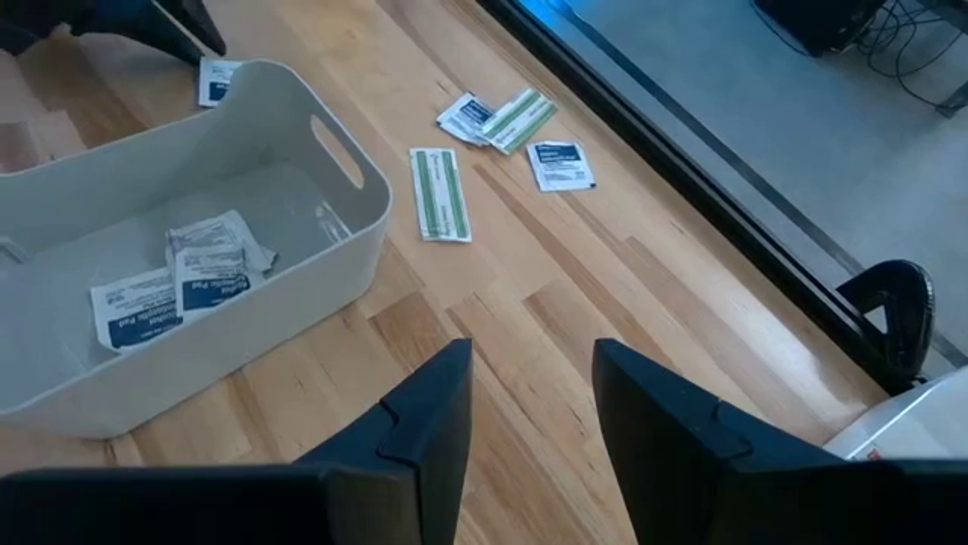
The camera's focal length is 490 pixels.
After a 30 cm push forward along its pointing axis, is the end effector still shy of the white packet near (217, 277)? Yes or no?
No

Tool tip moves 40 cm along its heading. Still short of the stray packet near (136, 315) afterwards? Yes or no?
No

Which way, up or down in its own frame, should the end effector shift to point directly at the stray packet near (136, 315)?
Down

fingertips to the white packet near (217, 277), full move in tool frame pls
Left 17.4 cm, then down 4.8 cm, then forward 17.1 cm

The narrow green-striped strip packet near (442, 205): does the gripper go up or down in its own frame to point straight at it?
Down

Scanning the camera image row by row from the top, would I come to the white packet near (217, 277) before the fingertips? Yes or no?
Yes

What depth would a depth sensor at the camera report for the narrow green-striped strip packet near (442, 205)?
35.9 cm

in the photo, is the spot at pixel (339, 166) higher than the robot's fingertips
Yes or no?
Yes

